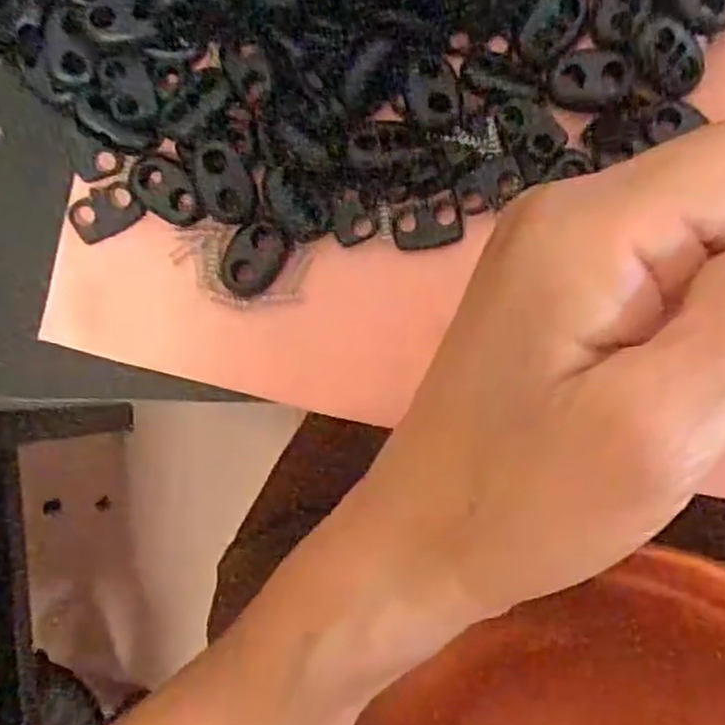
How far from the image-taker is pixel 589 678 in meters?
0.276

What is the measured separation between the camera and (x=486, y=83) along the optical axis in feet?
0.647

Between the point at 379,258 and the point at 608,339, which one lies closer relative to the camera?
the point at 608,339

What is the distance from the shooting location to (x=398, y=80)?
0.655 feet

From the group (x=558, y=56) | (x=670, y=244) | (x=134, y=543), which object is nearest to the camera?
(x=670, y=244)

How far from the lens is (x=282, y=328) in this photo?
21.0 cm

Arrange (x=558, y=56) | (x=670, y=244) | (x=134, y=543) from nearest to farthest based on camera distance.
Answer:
(x=670, y=244)
(x=558, y=56)
(x=134, y=543)

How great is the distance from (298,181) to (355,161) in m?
0.016

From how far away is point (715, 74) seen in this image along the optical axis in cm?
19.9

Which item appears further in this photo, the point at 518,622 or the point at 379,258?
the point at 518,622

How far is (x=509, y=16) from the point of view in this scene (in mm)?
195

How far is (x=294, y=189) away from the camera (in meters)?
0.207

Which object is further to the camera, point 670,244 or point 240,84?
point 240,84

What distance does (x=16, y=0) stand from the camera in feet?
0.690

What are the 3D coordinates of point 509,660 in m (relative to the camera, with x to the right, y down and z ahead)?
(0.051, 0.103, 0.271)

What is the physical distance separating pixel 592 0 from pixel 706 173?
0.268 feet

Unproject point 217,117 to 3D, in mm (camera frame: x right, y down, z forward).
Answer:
(-37, -63, 206)

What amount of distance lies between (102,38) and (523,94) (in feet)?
0.352

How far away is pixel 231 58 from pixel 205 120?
0.055 feet

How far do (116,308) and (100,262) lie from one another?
0.043ft

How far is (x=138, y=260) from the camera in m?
0.212

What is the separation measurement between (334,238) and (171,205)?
0.044 meters

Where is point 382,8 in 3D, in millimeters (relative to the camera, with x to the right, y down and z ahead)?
(5, -87, 196)
